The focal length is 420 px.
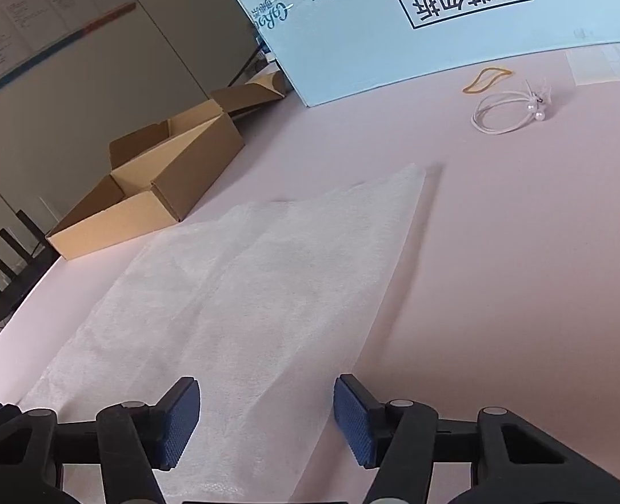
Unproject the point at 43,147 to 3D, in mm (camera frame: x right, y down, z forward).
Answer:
(-1075, -453, 1469)

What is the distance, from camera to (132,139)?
2.264 feet

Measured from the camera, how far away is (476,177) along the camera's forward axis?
0.235m

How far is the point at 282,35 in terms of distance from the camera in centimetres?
45.1

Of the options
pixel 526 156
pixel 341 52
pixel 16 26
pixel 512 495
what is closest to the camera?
pixel 512 495

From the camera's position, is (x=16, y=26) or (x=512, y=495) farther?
(x=16, y=26)

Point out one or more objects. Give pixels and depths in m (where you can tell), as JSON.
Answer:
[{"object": "white shopping bag", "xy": [253, 302], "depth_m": 0.246}, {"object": "box", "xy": [155, 188], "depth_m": 0.401}, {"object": "pink table", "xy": [532, 274], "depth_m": 0.163}, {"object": "white hair tie", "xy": [510, 110]}, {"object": "rubber band", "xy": [487, 78]}]

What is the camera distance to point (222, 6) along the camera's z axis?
7.812ft

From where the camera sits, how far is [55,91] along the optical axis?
1.512m

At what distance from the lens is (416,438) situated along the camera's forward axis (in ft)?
0.261

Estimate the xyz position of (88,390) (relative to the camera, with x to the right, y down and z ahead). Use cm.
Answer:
(-15.3, 9.5, 25.8)

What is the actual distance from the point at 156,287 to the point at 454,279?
0.775 ft

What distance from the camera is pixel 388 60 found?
422 mm

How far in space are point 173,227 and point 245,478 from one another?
0.313 m

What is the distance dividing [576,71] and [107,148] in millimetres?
1850

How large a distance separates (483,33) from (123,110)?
183.1cm

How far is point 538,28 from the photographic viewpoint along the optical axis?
0.318 metres

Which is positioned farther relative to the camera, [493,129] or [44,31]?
[44,31]
